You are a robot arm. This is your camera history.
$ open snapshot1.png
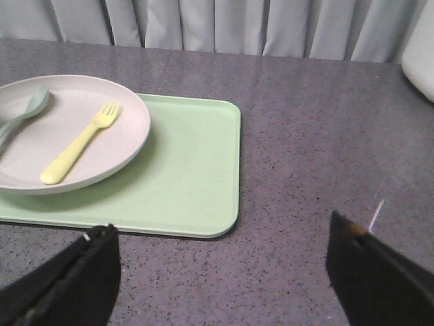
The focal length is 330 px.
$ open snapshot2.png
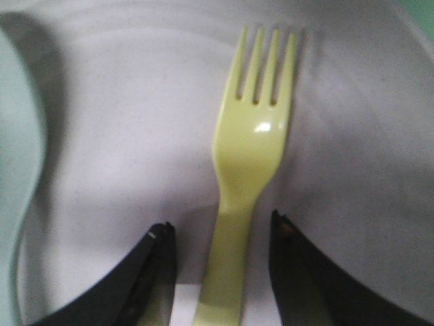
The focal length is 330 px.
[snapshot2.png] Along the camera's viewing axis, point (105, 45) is 5.0 inches out.
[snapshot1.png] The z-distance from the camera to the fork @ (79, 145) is 17.6 inches.
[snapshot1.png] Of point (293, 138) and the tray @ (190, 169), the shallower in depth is the tray @ (190, 169).
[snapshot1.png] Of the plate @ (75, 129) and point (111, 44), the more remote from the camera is point (111, 44).
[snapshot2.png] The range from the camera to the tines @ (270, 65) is 4.5 inches.
